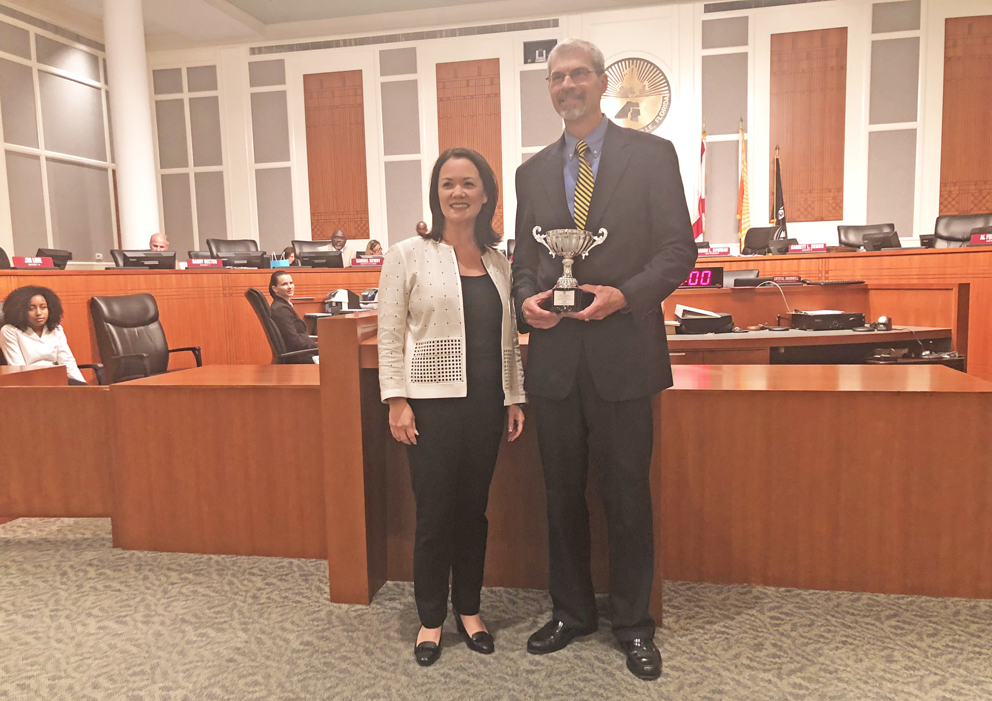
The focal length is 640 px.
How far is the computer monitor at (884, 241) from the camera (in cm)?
560.2
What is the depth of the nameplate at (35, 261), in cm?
514.8
